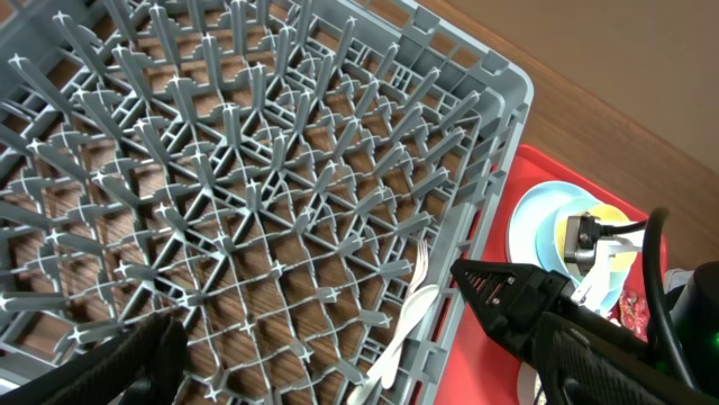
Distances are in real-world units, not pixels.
> Pixel <526, 144> from pixel <240, 29>, distance?
I'd say 39.4 centimetres.
> Give an estimate of the distance between pixel <99, 176> and pixel <162, 77>.
Roughly 14.4 centimetres in a straight line.
> Pixel <595, 219> and pixel <516, 18>: distance?
Estimated: 38.1 centimetres.
> What distance is pixel <162, 77> from the camera at?
Roughly 40.6 centimetres from the viewpoint.
> Can you tell how far pixel <595, 219> is from the camera?
Its depth is about 28.3 centimetres.
> I'd like the distance from the camera to pixel <240, 29>.
Close to 41.6 centimetres.
